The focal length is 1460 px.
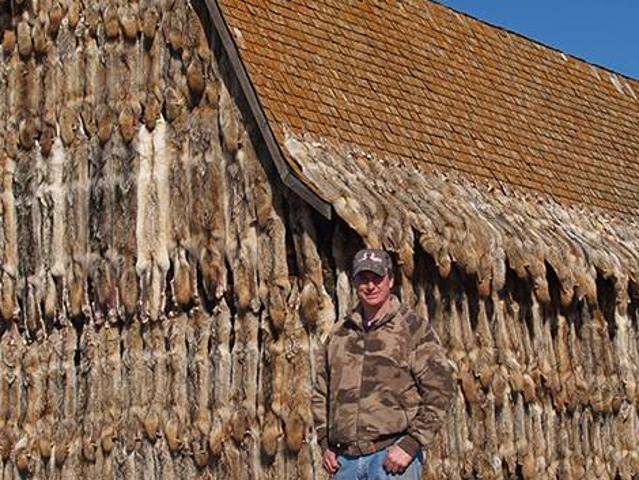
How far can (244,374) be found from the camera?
13.8m

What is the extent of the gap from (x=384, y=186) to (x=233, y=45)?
2044mm

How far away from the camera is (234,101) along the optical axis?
1457 cm

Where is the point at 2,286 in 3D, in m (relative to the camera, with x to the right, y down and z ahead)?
(-3.48, 0.51, 15.94)

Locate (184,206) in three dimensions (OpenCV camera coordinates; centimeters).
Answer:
(-136, -34, 1467)

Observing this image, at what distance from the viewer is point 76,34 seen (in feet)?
52.3

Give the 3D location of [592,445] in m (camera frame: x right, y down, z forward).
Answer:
(3.12, 2.35, 16.69)

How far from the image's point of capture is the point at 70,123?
51.6 feet

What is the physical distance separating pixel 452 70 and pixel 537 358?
4.62 meters

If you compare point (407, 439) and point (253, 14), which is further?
point (253, 14)

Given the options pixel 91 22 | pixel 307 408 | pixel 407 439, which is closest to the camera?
pixel 407 439

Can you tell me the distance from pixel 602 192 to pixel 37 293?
7819 mm

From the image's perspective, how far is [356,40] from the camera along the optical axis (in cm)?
1734

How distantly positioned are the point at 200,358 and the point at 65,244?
7.65ft

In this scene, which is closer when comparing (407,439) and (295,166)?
(407,439)

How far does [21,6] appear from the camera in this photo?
16.5 metres

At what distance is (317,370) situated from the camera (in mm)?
8436

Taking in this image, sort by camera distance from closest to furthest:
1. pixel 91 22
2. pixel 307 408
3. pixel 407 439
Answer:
1. pixel 407 439
2. pixel 307 408
3. pixel 91 22

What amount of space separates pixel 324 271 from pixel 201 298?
1.39m

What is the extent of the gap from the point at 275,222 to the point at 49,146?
3346 millimetres

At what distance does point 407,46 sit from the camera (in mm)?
18489

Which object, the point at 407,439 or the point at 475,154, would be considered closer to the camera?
the point at 407,439

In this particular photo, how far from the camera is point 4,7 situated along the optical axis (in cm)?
1678
